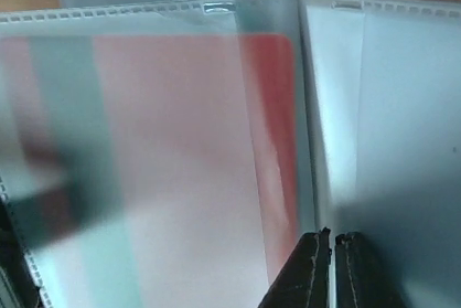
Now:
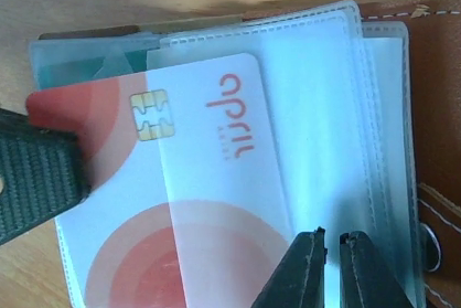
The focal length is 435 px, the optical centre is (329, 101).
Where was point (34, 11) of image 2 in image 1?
out of view
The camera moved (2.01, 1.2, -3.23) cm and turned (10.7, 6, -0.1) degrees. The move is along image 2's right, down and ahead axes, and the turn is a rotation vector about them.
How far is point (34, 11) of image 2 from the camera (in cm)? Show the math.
Match in image 1: out of view, so can't triangulate
Depth ≈ 16.8 cm
